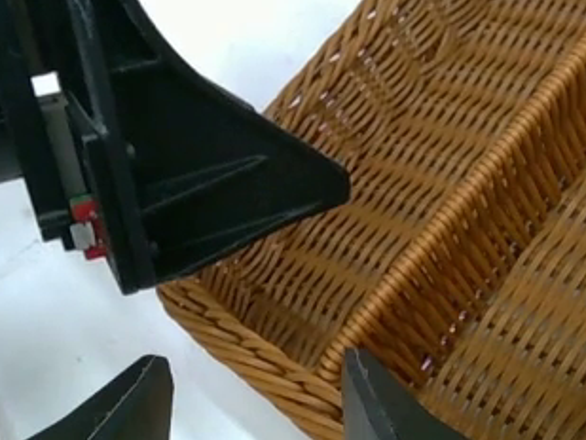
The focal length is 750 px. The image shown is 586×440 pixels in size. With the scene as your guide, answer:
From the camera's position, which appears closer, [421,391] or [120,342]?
[421,391]

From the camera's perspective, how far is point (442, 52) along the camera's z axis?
0.369 metres

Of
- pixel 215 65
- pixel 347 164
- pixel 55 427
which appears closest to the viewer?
pixel 55 427

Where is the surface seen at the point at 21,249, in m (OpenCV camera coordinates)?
(-0.164, 0.018, 0.447)

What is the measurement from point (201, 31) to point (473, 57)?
0.198m

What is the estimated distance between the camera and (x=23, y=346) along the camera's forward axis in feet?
1.311

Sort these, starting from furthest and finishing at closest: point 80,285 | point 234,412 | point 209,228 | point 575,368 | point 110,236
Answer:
point 80,285 → point 234,412 → point 575,368 → point 209,228 → point 110,236

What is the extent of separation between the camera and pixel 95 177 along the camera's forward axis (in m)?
0.196

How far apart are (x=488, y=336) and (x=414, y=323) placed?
0.037 metres

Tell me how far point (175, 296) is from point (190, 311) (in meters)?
0.010

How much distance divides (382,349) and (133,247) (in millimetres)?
100

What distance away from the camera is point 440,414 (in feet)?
0.903

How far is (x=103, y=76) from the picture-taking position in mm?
188

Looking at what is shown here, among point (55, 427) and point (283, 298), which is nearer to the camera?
point (55, 427)

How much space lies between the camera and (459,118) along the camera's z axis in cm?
35.0

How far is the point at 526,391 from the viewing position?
0.267 meters

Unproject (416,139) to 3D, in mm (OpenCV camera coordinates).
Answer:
(58, -37, 356)

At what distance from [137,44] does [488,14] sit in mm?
231

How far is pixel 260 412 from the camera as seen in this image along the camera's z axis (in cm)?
31.4

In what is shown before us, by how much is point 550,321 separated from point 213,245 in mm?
133

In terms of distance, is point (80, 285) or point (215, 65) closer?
point (80, 285)

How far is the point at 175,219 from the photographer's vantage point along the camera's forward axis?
22.4cm

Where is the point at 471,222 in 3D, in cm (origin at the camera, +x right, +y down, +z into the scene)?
(6.3, 0.1, 26.5)
